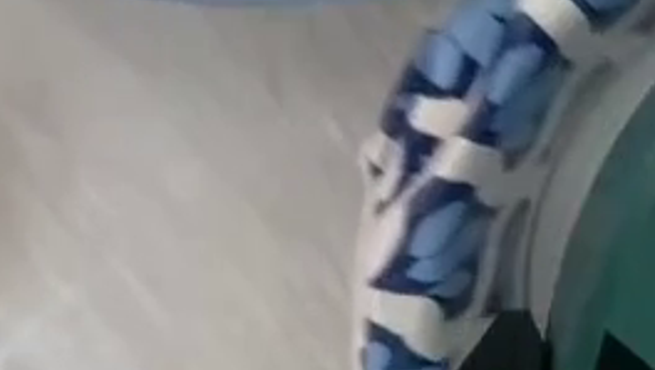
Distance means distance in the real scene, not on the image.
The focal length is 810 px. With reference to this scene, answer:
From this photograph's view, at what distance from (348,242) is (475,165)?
74 millimetres

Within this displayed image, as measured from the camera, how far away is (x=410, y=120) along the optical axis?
0.395ft

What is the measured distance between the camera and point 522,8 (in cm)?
11.0

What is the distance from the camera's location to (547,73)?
0.373 feet

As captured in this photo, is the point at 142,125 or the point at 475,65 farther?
the point at 142,125

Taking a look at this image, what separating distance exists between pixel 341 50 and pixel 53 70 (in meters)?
0.063

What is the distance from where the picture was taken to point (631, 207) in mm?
81

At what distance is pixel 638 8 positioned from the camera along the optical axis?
0.115m

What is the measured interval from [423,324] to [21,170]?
0.358 feet

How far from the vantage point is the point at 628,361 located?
0.274 feet

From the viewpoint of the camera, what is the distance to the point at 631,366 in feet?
0.267

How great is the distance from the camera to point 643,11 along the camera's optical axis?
11.6 cm

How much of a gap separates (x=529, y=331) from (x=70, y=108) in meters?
0.128

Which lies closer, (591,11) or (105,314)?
(591,11)

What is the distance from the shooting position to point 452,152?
116 millimetres

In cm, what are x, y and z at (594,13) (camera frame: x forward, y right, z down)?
(11.0, 3.7, -2.4)

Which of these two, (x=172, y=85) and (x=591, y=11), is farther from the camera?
(x=172, y=85)

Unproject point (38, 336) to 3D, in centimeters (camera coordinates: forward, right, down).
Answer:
(19.7, -6.6, 3.5)

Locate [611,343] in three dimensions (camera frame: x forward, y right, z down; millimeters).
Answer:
(89, 33, 18)

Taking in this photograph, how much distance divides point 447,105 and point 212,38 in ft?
0.266

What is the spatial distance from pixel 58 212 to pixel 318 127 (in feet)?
0.203
